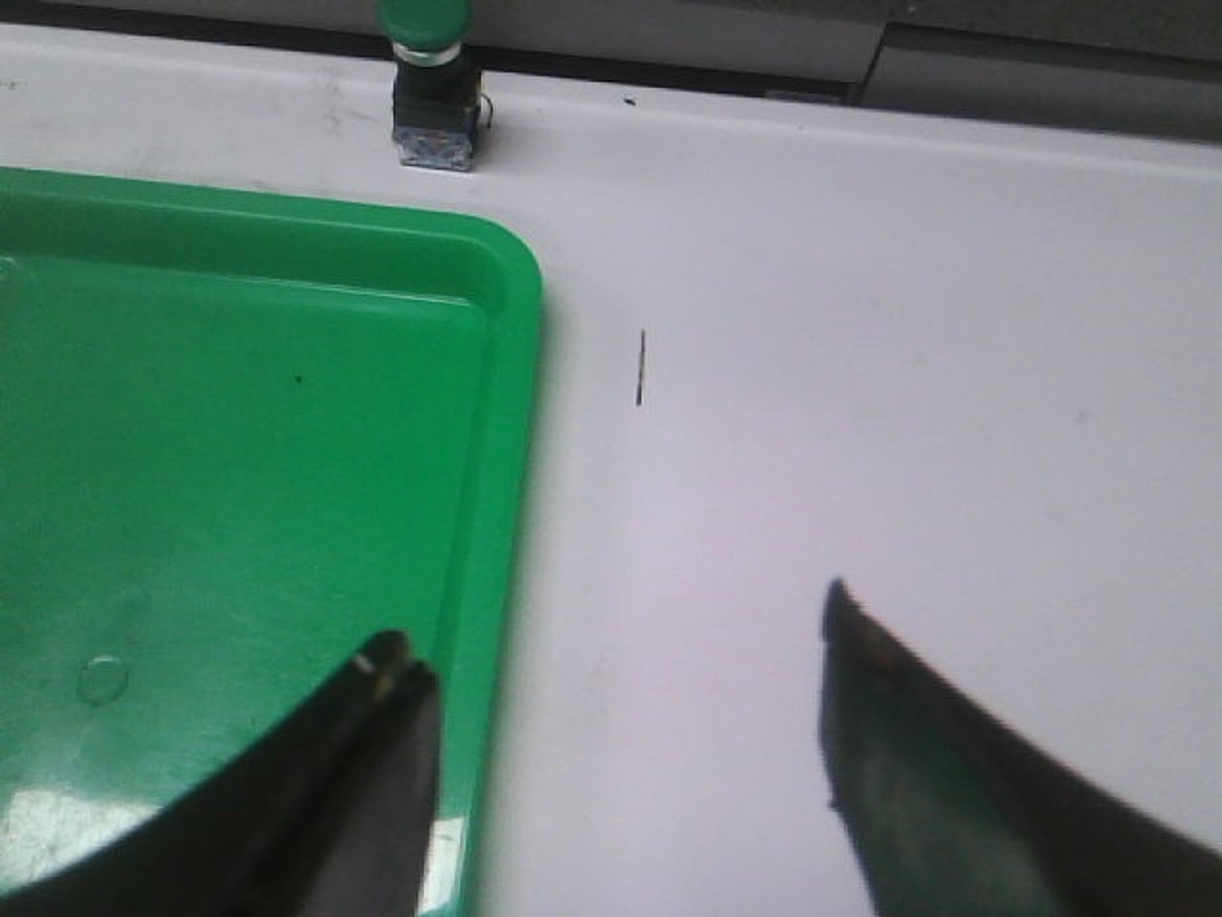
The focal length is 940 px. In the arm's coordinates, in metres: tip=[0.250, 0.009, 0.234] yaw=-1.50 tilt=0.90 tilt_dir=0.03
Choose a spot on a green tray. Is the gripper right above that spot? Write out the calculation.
Green tray: pixel (264, 392)
Where the gripper would land: (595, 884)
Offset right in the image ≈ -0.128 m
Offset up in the image ≈ 0.173 m
Image right, in the arm's axes = (cos(yaw), sin(yaw)) = (cos(-1.50), sin(-1.50)) = (0.071, -0.997)
Image up, in the arm's axes = (-sin(yaw), cos(yaw)) = (0.997, 0.071)
Move = offset right × image right + offset up × image up = -0.128 × (0.071, -0.997) + 0.173 × (0.997, 0.071) = (0.163, 0.140) m
Target = tip + move = (0.250, 0.009) + (0.163, 0.140) = (0.413, 0.149) m
Length of the move = √(0.163² + 0.140²) = 0.215 m
Lined up (within 0.02 m)? 0.215 ≥ 0.02, so no
